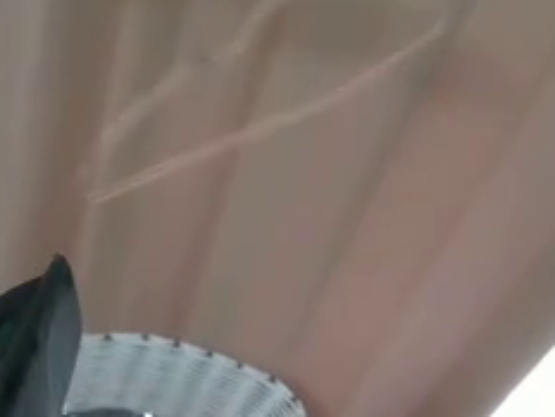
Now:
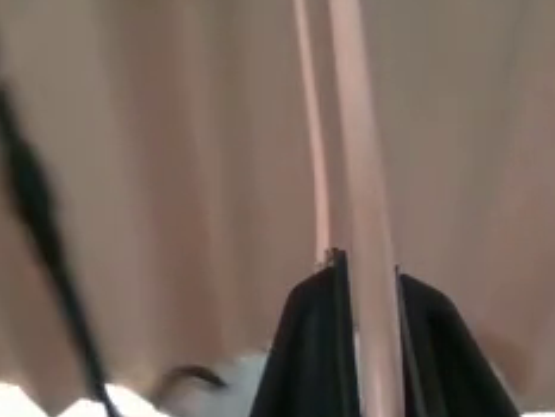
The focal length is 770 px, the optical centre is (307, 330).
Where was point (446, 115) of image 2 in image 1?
[322, 185]
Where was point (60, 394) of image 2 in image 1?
out of view
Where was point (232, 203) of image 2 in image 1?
[113, 201]
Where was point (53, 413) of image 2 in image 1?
out of view
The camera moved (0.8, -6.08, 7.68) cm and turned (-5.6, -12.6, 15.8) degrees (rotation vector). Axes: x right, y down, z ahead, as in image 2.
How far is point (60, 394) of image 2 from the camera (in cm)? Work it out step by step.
Same point in image 1: out of view, so can't triangulate
Estimated depth: about 116.5 cm
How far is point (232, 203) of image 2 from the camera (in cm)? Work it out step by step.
Same point in image 1: (113, 201)
Lens distortion: small
Corrected for the turn = (113, 201) rotated by (5.6, 12.6, -15.8) degrees = (245, 163)
Shift in y = 163 - 203 = -40 px
Pixels from centre = 163 - 330 = -167 px
Depth = (focal length * move down - pixels from centre * move ahead) / shift = (770 * (-6.08) - (-167) * 7.68) / (-40) = (-4681.6 - (-1282.56)) / (-40) = -3399.04 / (-40) = 85.0 cm
